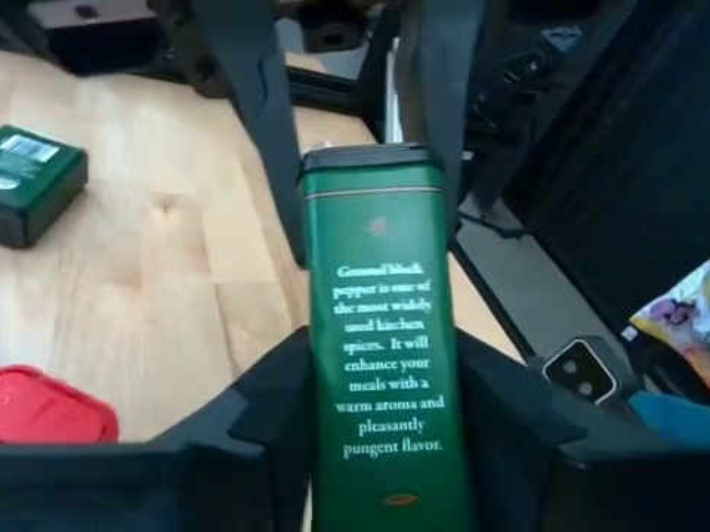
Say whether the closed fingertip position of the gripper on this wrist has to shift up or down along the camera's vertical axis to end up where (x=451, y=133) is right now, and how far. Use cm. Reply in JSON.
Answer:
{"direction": "up", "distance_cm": 5.2}

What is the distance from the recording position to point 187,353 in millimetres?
272

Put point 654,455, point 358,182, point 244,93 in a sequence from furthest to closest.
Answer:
point 244,93, point 358,182, point 654,455

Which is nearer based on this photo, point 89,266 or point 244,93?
point 244,93

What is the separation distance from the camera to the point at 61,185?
0.986 ft

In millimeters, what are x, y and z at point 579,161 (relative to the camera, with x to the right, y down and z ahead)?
(983, -459, 2157)

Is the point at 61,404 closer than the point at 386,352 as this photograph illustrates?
No

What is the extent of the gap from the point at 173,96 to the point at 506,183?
2.05m

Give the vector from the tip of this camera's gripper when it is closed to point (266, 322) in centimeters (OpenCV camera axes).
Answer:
(-6.3, 1.7, 20.3)

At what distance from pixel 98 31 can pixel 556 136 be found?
2408mm

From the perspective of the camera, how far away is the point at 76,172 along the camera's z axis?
31.7 cm

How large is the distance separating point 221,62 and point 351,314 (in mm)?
72

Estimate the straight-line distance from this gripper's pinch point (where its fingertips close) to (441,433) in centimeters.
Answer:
3.0

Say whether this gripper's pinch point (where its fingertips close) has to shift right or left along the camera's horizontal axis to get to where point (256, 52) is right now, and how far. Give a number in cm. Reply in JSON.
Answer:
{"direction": "left", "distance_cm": 2.8}

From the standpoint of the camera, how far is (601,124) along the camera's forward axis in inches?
81.53

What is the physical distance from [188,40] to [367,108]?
0.51 metres

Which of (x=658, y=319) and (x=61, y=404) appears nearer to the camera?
(x=61, y=404)

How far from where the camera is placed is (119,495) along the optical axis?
34 millimetres

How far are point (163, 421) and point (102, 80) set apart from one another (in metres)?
0.38

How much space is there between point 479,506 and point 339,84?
2.026ft

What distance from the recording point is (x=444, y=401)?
0.274 feet

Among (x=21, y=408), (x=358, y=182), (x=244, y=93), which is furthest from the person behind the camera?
(x=21, y=408)

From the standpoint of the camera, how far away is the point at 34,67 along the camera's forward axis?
17.02 inches

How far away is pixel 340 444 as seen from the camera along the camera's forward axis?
0.267 ft

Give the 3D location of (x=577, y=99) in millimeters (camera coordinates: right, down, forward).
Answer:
(985, -738, 2174)

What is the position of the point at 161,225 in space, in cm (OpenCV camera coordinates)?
(-14.1, -3.0, 34.3)

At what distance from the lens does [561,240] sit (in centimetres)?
223.0
